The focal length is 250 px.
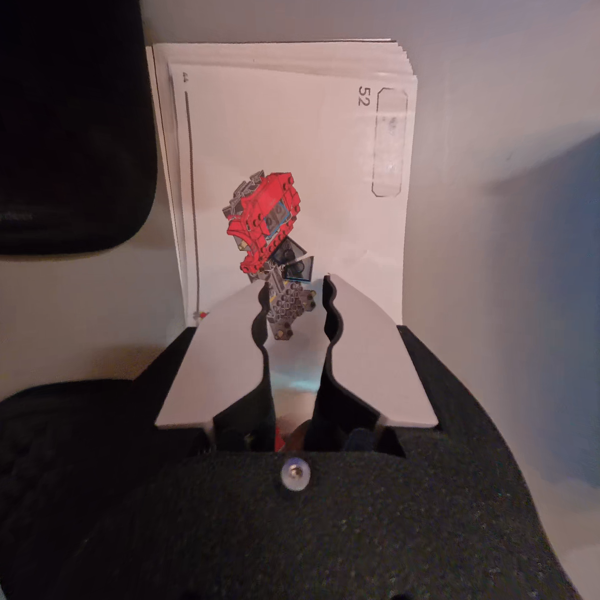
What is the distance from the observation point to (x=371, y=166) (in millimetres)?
143

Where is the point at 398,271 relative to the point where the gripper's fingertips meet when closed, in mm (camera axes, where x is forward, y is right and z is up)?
(11, 62, 8)

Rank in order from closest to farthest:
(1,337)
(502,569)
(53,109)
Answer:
(502,569), (53,109), (1,337)

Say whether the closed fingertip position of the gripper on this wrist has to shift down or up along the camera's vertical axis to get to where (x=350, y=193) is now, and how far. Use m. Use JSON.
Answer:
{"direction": "up", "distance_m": 0.051}

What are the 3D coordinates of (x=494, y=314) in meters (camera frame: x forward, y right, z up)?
(0.163, 0.126, -0.009)

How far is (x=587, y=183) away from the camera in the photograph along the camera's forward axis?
5.92 inches

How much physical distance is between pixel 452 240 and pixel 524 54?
0.102m

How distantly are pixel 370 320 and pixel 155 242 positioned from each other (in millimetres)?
127

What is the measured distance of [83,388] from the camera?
0.149 m

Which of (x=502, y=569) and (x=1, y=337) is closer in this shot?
(x=502, y=569)

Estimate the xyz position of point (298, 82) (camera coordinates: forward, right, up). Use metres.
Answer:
(0.134, -0.001, 0.115)

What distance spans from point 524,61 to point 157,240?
22.5cm

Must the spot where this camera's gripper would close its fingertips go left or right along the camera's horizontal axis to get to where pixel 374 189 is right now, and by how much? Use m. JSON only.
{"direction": "right", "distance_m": 0.044}

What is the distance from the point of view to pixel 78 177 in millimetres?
123

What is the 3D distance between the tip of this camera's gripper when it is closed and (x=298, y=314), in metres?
0.022

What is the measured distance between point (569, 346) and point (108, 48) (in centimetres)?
31.1

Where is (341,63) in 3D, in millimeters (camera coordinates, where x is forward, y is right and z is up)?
(133, 22, 125)

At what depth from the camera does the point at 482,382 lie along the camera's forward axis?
17.1 cm

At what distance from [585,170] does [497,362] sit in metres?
0.126

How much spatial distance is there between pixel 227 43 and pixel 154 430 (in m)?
0.176

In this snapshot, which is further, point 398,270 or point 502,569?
point 398,270

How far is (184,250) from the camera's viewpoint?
0.146 meters

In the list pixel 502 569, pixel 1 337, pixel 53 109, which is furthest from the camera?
pixel 1 337

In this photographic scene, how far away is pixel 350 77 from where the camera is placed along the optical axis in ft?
0.441

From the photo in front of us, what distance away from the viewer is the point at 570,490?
0.625 feet

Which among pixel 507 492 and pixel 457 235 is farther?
pixel 457 235

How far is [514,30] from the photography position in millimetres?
134
